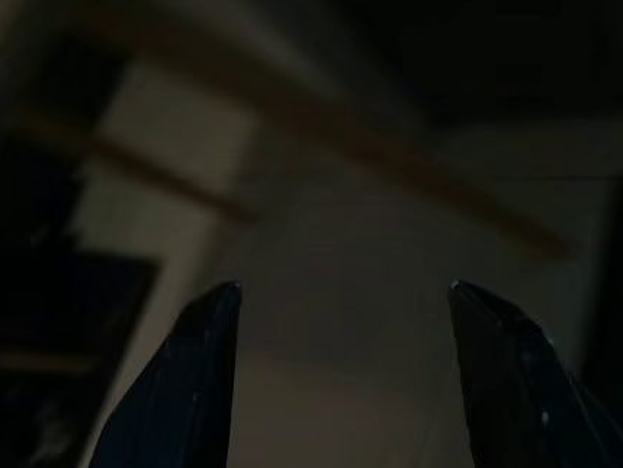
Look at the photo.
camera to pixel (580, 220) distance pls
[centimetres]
84.3 centimetres.
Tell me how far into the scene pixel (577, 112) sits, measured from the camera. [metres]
Estimated at 0.902 metres.
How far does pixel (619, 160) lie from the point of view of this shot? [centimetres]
Maybe 85.2 centimetres.
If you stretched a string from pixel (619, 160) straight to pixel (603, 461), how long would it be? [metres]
They're about 0.900 metres apart.
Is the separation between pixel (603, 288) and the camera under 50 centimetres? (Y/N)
N
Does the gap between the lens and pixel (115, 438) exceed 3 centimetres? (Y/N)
Y
